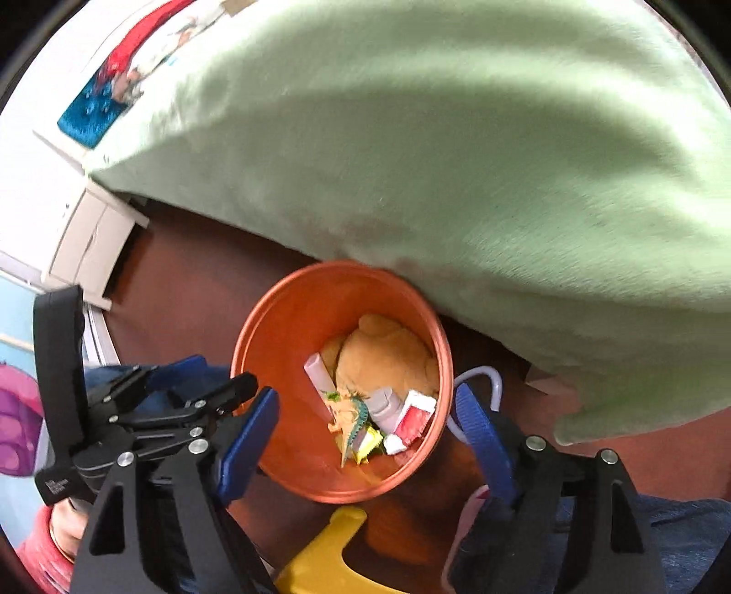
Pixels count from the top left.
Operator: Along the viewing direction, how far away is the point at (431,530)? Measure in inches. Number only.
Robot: 16.1
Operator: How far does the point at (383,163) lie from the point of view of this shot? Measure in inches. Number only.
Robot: 4.6
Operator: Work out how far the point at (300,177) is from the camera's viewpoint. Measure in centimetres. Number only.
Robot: 16.3
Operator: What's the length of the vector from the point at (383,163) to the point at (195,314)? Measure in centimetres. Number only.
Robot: 83.5
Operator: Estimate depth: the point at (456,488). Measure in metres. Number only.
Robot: 0.423
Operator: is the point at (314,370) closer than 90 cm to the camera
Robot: Yes
